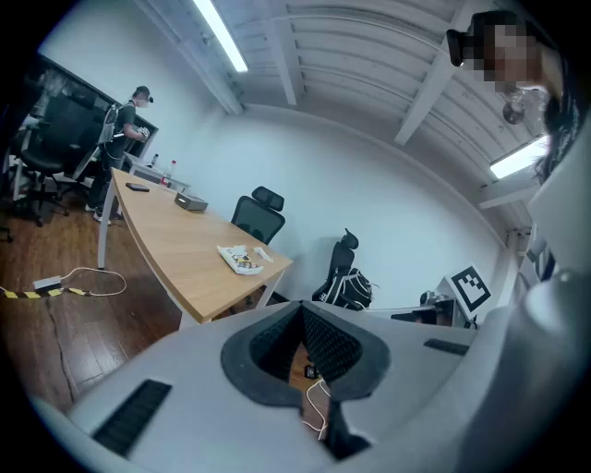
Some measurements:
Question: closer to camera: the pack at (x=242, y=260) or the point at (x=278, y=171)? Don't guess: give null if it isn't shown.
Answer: In this photo, of the pack at (x=242, y=260) and the point at (x=278, y=171), the one closer to the camera is the pack at (x=242, y=260).

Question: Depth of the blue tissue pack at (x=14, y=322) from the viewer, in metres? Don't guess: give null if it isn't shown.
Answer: null

